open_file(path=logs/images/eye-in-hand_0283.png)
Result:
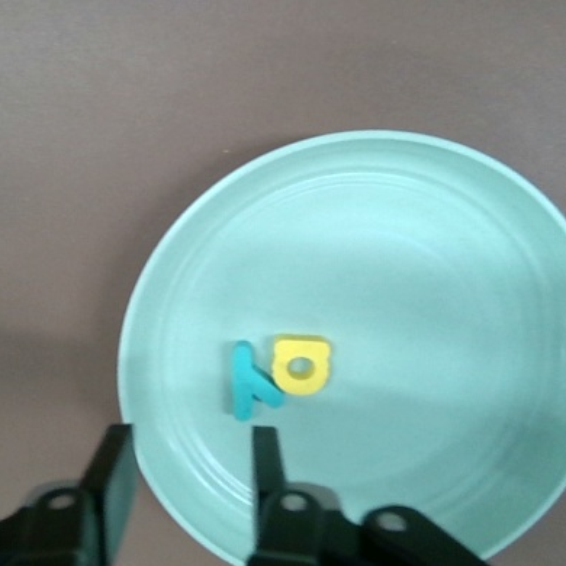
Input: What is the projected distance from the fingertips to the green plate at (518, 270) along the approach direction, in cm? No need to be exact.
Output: About 7 centimetres, forward only.
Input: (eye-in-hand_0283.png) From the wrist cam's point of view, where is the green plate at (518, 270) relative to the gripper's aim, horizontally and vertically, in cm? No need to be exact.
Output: Move the gripper 13 centimetres to the right and 5 centimetres up.
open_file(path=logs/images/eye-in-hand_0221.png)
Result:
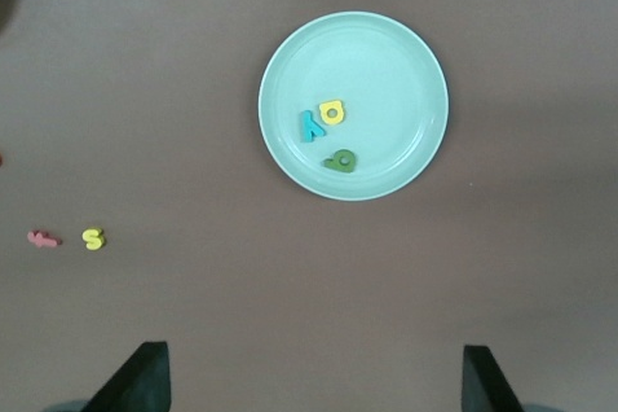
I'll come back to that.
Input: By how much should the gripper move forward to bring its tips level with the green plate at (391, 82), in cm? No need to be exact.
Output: Roughly 39 centimetres ahead of the tips.
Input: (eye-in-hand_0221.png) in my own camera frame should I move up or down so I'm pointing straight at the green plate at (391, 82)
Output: The answer is up.
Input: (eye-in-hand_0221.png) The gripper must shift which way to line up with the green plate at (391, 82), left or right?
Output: It's right for the green plate at (391, 82).
